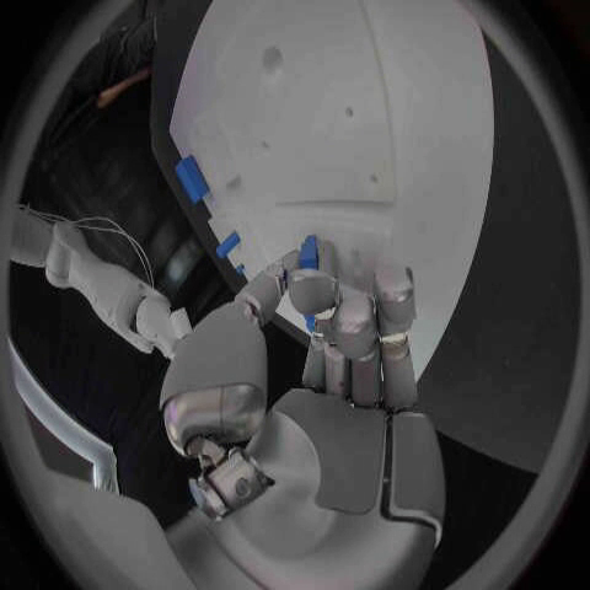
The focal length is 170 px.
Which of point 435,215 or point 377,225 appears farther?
point 377,225

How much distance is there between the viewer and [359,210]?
0.327 feet

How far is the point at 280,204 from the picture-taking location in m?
0.14

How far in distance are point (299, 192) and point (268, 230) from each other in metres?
0.08

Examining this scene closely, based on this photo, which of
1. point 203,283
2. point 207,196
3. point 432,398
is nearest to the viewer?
point 432,398

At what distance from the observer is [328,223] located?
4.45 inches

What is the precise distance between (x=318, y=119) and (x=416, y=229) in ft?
0.24

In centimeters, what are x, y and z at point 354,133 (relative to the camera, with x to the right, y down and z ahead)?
(2.8, -6.3, 6.5)

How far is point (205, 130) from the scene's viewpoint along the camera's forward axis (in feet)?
0.38

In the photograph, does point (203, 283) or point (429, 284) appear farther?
point (203, 283)

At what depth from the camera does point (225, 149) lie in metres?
0.13

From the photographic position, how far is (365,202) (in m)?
0.09

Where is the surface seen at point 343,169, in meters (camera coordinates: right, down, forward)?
(0.026, -0.056, 0.082)

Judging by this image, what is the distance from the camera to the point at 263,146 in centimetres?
10.7

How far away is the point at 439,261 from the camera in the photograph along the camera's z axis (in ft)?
0.26

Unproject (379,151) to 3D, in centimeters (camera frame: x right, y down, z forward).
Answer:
(3.9, -5.5, 6.3)

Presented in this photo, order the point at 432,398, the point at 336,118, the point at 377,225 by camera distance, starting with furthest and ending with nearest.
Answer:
the point at 432,398
the point at 377,225
the point at 336,118

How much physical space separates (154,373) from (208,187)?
1.46 meters

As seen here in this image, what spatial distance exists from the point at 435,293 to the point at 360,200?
0.07 m

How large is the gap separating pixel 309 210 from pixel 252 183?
2.66 inches

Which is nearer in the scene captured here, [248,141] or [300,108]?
[300,108]

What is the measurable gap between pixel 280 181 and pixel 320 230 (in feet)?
0.15

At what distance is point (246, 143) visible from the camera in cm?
11.6
